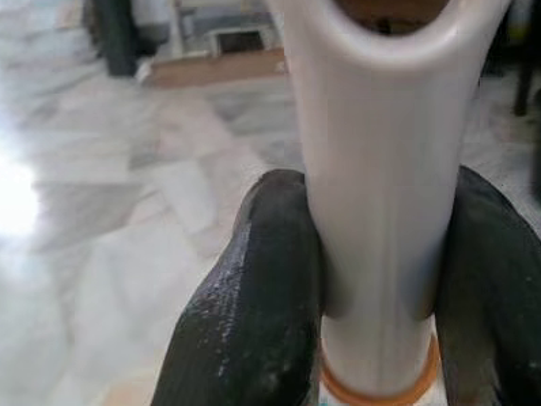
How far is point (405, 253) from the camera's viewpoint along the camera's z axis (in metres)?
0.078

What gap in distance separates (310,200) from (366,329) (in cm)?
2.7

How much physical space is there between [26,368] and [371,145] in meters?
1.128

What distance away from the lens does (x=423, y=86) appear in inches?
2.31

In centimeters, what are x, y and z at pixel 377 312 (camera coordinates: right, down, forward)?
(1.7, 1.7, 8.8)

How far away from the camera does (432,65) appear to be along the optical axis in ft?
0.189

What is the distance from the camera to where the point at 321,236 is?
0.261ft

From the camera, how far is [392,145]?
64mm

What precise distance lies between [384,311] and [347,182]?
0.090 feet

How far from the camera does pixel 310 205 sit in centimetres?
8.0

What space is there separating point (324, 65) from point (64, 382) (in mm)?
1082

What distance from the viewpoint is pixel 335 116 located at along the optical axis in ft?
0.211

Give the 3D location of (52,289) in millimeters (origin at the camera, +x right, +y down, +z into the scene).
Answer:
(-447, 177, 1214)

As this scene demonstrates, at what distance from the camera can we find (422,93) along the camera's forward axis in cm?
5.9

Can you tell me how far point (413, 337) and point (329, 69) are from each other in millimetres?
53

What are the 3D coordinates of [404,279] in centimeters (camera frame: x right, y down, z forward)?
(2.0, 1.1, 8.2)

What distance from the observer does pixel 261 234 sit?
0.247 feet
